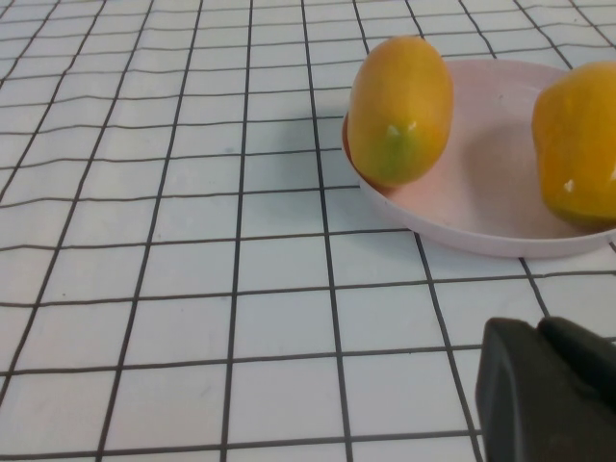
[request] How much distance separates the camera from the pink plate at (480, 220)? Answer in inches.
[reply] around 12.2 inches
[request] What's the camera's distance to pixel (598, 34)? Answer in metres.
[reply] around 0.461 metres
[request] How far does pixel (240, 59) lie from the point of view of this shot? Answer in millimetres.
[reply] around 476 millimetres
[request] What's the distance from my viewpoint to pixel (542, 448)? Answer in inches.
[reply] around 2.7 inches
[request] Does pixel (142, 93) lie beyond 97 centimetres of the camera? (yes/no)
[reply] no
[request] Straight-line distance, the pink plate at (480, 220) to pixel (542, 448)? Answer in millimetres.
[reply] around 254 millimetres
